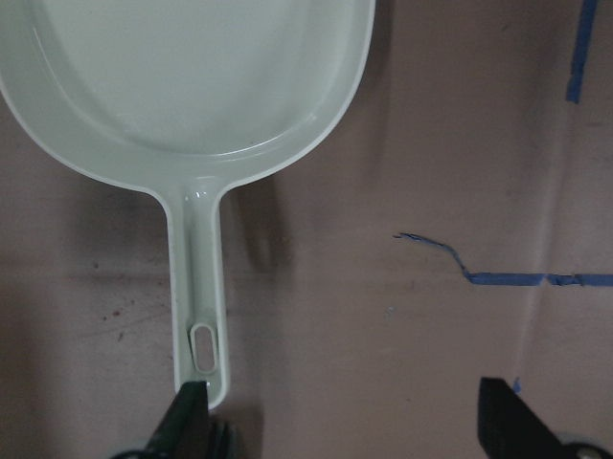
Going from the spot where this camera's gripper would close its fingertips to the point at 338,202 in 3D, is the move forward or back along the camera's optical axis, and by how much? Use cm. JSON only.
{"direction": "forward", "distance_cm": 16.8}

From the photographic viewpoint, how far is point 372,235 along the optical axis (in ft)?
1.10

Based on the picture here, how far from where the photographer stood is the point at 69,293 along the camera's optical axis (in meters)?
0.34

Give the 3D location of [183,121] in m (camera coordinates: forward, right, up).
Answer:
(0.309, -0.087, 0.075)

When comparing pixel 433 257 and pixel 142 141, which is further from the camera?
pixel 433 257

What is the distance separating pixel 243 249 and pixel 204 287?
0.249 ft

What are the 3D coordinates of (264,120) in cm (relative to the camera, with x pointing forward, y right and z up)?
(30.8, -3.0, 7.6)

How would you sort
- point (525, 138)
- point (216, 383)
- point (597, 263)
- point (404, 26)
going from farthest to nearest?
point (597, 263), point (525, 138), point (404, 26), point (216, 383)

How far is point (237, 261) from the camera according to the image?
337 millimetres

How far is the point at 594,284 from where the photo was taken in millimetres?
354

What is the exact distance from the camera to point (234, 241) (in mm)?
333

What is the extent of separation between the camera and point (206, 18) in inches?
11.52

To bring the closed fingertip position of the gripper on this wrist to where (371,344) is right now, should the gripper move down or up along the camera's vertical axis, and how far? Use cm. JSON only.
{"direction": "down", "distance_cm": 3.5}

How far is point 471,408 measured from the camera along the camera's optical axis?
0.38 meters

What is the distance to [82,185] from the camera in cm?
31.8

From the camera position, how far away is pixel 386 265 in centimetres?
34.3

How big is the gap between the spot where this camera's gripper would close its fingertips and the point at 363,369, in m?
0.21

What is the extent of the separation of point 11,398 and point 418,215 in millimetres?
355

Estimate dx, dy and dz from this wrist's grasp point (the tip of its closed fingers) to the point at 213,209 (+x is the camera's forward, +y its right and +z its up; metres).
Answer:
(0.099, -0.067, 0.069)

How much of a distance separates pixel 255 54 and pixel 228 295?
0.18m

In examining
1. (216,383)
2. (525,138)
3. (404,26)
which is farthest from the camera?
(525,138)

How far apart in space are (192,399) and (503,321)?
0.30 m

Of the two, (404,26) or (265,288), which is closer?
(404,26)

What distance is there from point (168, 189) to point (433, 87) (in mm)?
192

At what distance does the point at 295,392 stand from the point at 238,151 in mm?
201

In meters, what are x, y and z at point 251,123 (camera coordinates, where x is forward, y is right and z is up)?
(0.309, -0.040, 0.074)
